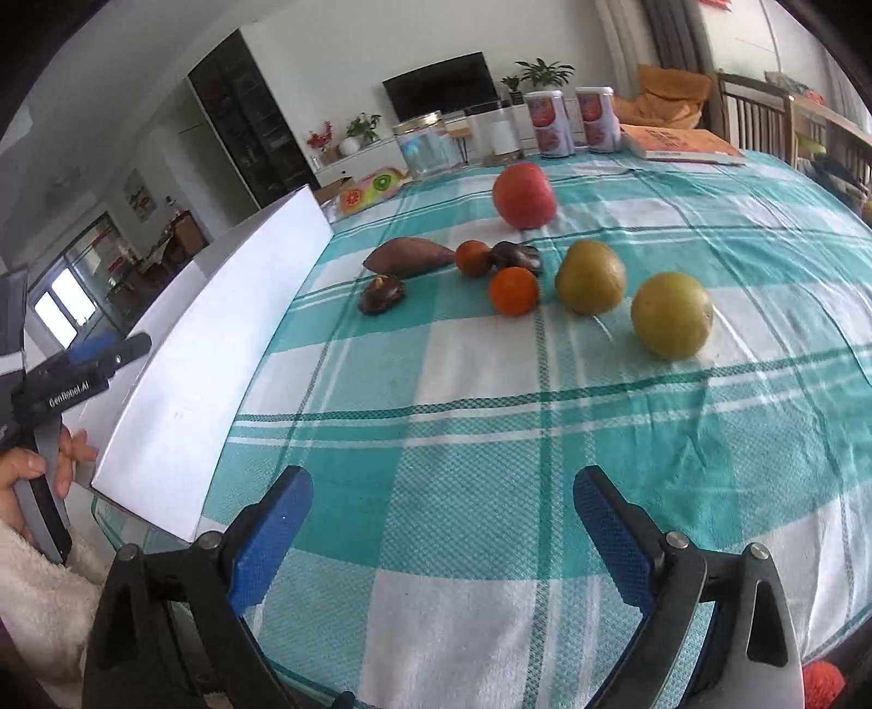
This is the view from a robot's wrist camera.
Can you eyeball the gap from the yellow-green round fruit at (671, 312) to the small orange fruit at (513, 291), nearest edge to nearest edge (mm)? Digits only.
71

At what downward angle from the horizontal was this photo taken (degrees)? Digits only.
41

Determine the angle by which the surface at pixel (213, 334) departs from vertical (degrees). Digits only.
3

